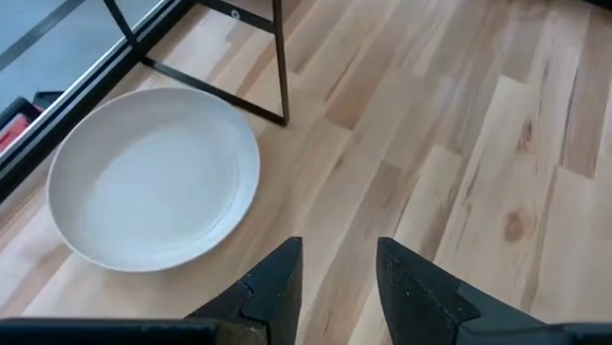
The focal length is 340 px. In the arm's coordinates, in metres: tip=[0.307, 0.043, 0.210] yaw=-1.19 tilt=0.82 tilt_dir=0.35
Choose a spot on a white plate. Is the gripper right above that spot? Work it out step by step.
White plate: pixel (154, 176)
Spot straight below the gripper: (315, 326)
Gap right in the image ≈ -0.170 m
Gap up in the image ≈ 0.145 m
Image right, in the arm's axes = (cos(yaw), sin(yaw)) = (cos(-1.19), sin(-1.19)) = (0.372, -0.928)
Image up, in the arm's axes = (-sin(yaw), cos(yaw)) = (0.928, 0.372)
Move = gap right · image right + gap up · image up = -0.170 · (0.372, -0.928) + 0.145 · (0.928, 0.372) = (0.071, 0.212) m
Goal = tip + move = (0.307, 0.043) + (0.071, 0.212) = (0.378, 0.255) m
Distance to move = √(0.071² + 0.212²) = 0.224 m
Lined up (within 0.02 m)? 0.224 ≥ 0.02, so no
